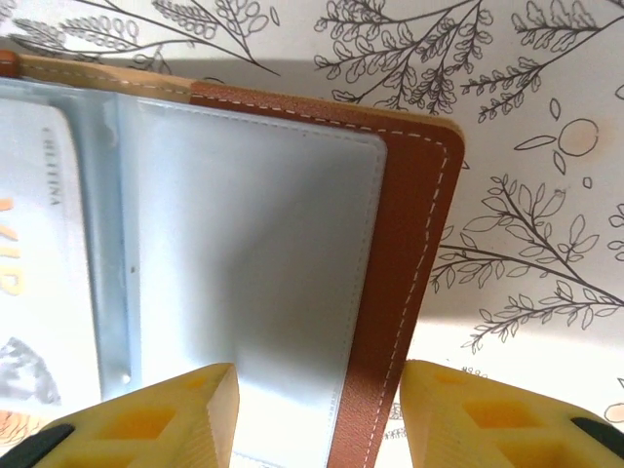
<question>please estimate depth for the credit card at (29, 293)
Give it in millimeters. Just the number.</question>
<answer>99</answer>
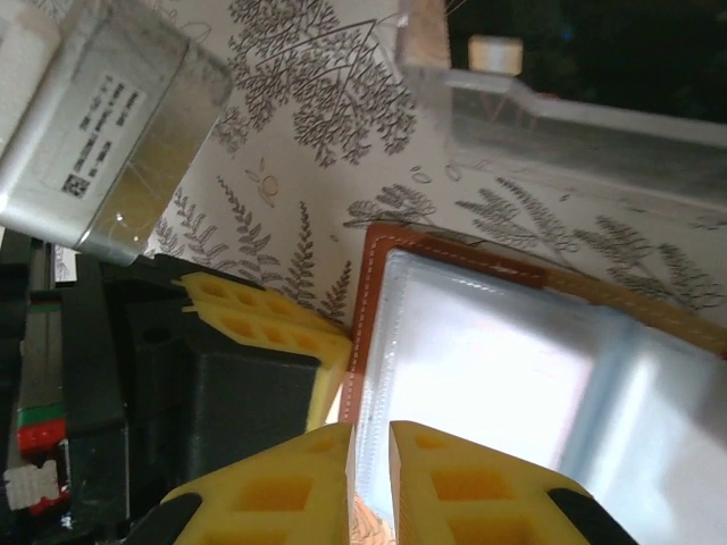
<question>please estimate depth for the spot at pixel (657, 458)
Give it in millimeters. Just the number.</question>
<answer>108</answer>
